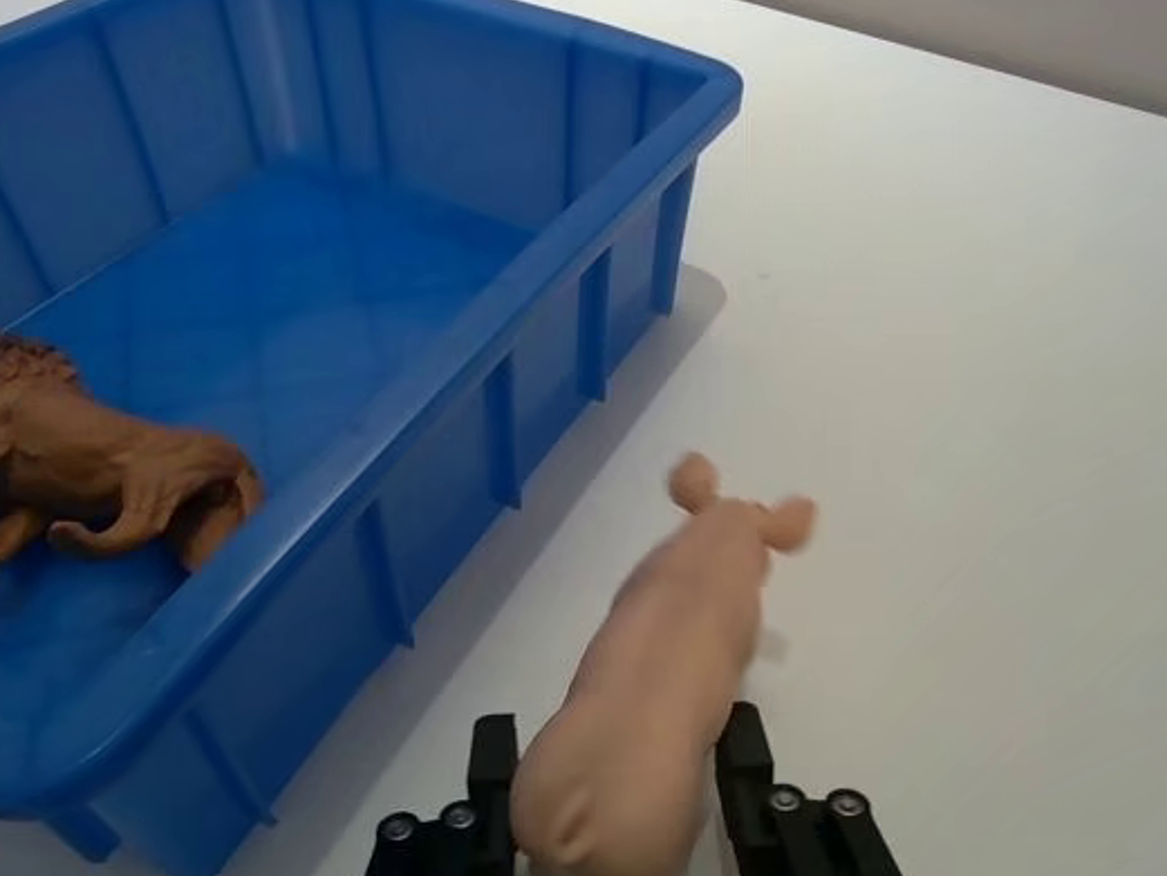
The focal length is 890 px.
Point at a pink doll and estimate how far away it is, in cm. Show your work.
Position in the image: (652, 650)
Edges: (577, 670), (723, 725)
Apparent span = √((723 - 577)² + (725 - 670)²) = 156 px
Real span ≈ 2.9 cm
Depth = focal length · real span / apparent span = 890 · 2.9 / 156 = 16.5 cm
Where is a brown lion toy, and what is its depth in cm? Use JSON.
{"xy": [72, 460], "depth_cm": 19.4}
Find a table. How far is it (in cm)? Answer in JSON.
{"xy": [1044, 426], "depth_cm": 26.3}
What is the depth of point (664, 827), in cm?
14.9
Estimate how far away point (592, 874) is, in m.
0.148
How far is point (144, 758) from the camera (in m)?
0.126
